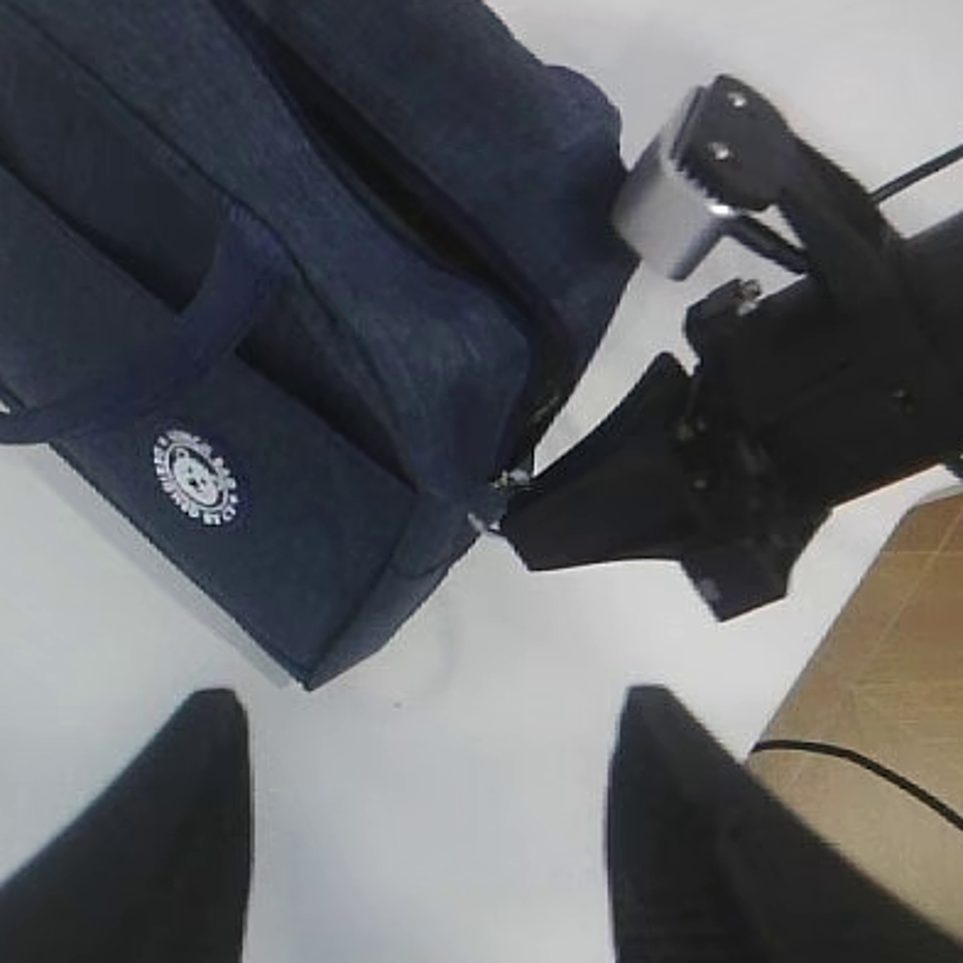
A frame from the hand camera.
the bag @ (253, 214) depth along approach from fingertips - 6 in
